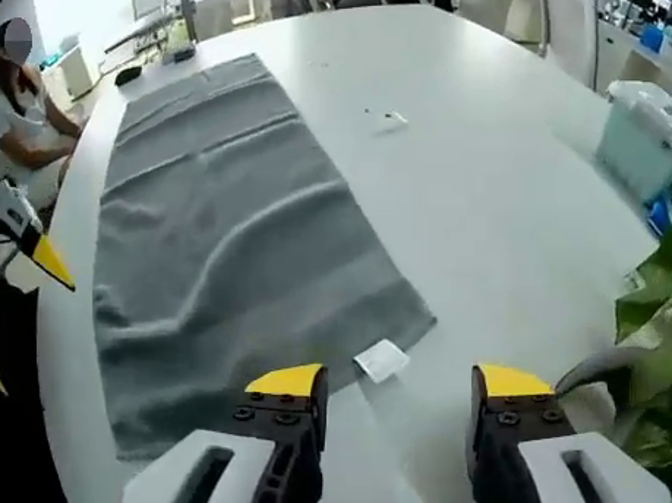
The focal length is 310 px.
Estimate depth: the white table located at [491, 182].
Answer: It's 33.1 centimeters away.
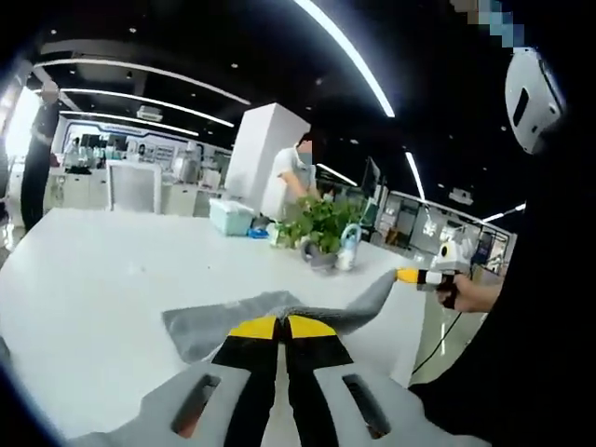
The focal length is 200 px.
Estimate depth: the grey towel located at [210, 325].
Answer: It's 29.9 centimeters away.
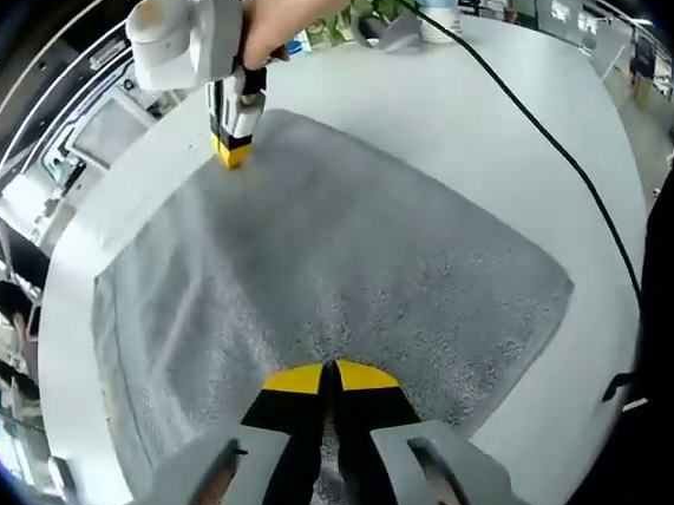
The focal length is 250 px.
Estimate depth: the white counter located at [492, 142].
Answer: It's 17.7 centimeters away.
